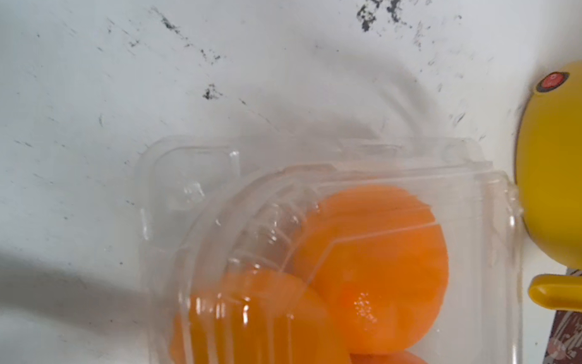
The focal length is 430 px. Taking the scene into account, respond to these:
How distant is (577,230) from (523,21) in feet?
0.510

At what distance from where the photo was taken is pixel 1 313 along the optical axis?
151mm

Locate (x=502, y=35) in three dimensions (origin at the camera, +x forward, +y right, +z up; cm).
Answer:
(30.7, 15.7, 10.0)

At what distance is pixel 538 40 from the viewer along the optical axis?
0.333m

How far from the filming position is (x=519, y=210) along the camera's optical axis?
30.9 cm

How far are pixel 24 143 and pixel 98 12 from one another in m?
0.052

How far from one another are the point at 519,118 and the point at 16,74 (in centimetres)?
31.5

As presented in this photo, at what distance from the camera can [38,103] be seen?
159mm

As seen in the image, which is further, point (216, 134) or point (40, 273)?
point (216, 134)

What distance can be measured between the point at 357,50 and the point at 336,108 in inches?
1.33

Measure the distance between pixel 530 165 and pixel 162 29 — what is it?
10.22 inches

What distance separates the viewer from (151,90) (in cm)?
17.8

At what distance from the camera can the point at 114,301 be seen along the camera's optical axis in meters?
0.169

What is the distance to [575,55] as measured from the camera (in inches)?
14.47

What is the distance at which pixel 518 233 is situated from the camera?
310 millimetres

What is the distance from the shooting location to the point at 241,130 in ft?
0.650

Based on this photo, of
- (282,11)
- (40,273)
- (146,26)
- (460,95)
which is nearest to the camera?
(40,273)

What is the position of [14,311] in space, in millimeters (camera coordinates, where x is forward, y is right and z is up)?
(153, -93, -42)

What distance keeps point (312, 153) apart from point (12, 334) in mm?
140

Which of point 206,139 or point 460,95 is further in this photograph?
point 460,95

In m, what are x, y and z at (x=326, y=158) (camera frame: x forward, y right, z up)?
(0.222, 0.020, 0.011)

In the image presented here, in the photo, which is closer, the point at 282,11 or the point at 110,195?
the point at 110,195

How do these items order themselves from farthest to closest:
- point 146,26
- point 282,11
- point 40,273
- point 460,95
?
point 460,95 → point 282,11 → point 146,26 → point 40,273
